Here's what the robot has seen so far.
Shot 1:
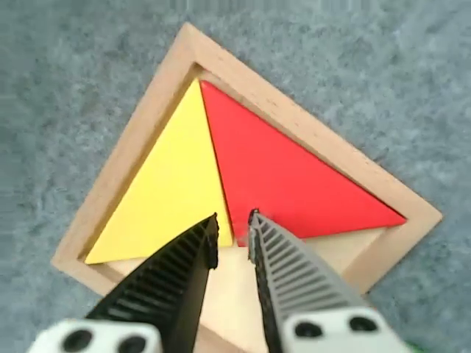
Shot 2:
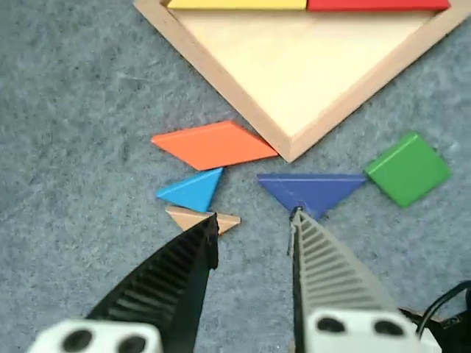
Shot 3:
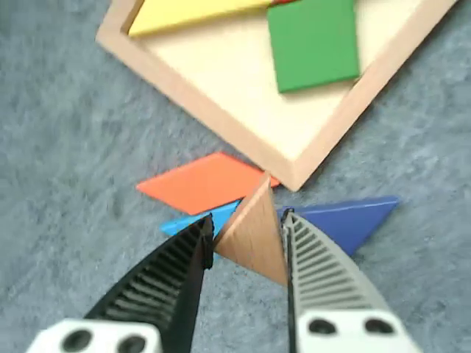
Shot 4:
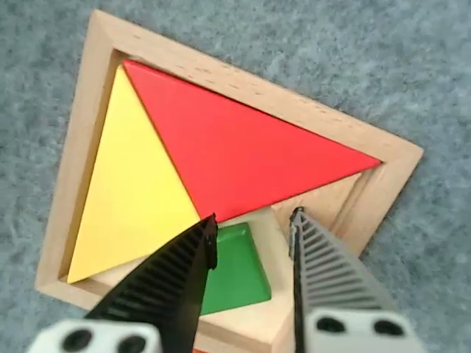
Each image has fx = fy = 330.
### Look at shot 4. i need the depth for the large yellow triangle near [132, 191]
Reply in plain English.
It's roughly 12.8 cm from the lens.

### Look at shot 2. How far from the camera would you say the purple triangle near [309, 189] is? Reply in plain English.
Looks like 20.4 cm.

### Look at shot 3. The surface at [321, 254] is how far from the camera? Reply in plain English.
It's roughly 10.0 cm from the lens.

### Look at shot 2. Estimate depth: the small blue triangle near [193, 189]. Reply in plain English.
20.6 cm from the camera.

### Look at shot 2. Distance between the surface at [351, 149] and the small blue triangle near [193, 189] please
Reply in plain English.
It comes to 9.9 cm.

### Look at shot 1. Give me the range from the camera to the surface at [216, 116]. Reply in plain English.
Maybe 12.3 cm.

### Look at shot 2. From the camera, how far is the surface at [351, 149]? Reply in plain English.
Somewhere near 20.2 cm.

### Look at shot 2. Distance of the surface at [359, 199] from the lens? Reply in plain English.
It's 21.5 cm away.

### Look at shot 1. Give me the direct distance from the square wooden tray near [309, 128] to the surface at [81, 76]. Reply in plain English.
About 9.2 cm, straight-line.

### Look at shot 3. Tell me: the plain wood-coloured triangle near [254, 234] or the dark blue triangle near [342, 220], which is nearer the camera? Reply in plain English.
That would be the plain wood-coloured triangle.

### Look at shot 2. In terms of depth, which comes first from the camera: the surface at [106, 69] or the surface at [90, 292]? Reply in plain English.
I'd say the surface at [106, 69].

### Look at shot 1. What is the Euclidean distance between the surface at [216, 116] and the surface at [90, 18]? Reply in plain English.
Somewhere around 6.0 cm.

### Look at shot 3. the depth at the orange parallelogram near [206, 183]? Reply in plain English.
16.7 cm or so.

